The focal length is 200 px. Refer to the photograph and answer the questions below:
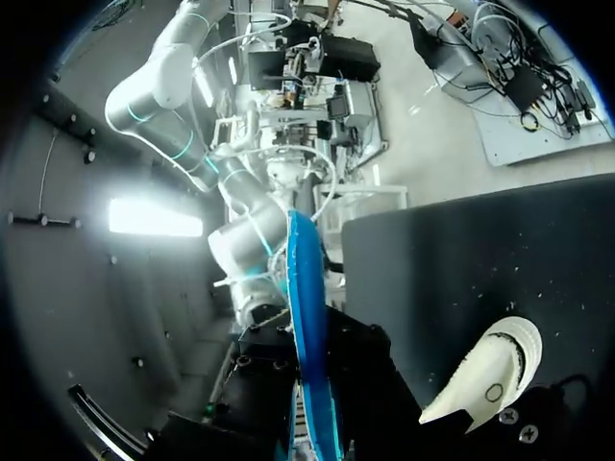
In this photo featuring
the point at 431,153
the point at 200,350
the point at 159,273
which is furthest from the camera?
the point at 200,350

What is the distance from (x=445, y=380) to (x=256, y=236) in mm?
389

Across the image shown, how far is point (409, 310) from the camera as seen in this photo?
30.2cm

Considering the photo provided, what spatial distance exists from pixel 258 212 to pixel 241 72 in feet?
19.384

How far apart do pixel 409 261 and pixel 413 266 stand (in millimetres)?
13

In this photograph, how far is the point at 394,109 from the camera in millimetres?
1314

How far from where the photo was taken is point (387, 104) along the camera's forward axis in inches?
54.39

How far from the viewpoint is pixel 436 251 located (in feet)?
0.786

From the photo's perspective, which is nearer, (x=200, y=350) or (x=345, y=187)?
(x=345, y=187)

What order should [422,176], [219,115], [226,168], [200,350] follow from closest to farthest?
[226,168] < [422,176] < [200,350] < [219,115]

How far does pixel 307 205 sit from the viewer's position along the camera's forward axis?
139.5 centimetres

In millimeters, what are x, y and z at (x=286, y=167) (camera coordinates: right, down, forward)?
(-603, -1560, 4401)

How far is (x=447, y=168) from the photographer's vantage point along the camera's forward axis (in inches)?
36.79

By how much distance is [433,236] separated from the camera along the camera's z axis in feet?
0.802

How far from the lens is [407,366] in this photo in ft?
0.953

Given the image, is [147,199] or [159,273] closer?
[147,199]

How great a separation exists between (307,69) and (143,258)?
3233mm

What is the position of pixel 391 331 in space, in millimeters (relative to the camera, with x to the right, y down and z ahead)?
(160, 195, 362)

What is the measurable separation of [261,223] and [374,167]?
1.745 meters

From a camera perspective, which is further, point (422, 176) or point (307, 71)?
point (307, 71)

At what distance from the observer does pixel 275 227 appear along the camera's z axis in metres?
0.357

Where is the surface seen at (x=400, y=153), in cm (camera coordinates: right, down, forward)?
(66.9, -64.3, 137.5)

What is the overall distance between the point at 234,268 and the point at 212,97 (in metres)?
4.838
